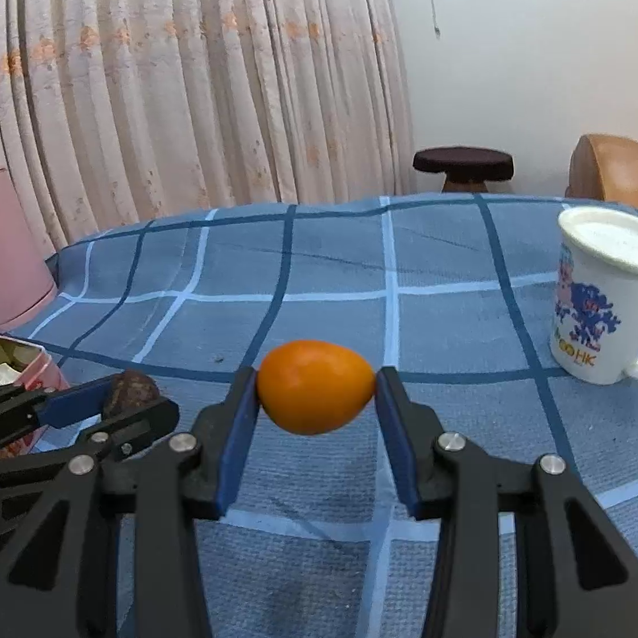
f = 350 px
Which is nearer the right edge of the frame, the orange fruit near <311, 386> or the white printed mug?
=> the white printed mug
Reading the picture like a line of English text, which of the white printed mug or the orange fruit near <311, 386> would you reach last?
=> the white printed mug
